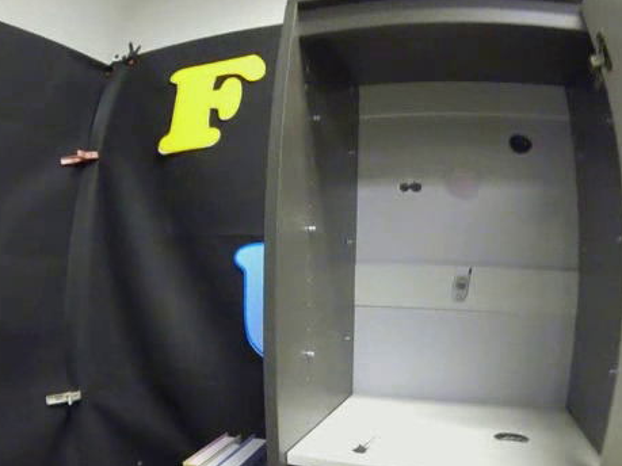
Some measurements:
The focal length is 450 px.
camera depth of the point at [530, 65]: 0.538 meters
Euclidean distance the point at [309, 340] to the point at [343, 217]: 0.216 meters
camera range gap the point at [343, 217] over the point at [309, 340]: 0.139 meters
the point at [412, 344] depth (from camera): 0.586 meters
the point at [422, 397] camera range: 0.563 meters
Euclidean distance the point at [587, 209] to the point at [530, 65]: 0.252 meters
